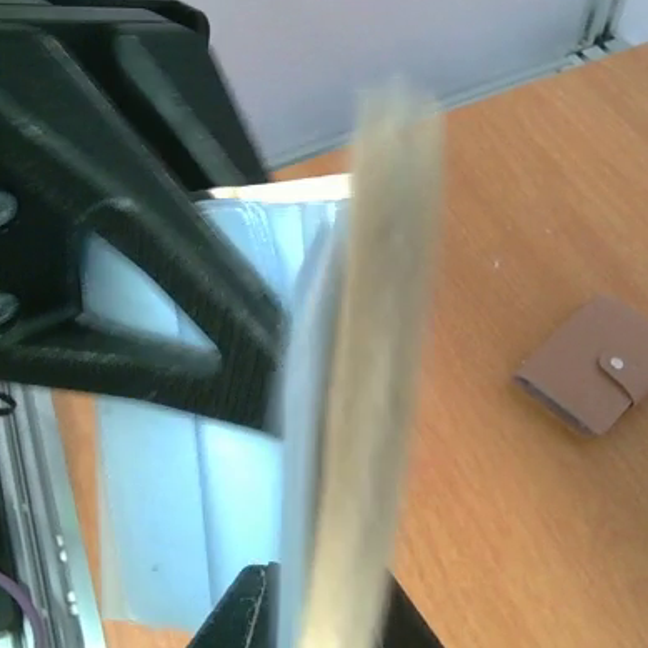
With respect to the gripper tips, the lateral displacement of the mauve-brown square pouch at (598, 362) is 20.9 cm right.
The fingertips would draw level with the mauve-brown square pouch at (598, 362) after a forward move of 36.6 cm.
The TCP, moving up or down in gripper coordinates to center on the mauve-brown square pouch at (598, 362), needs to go 13.5 cm down.
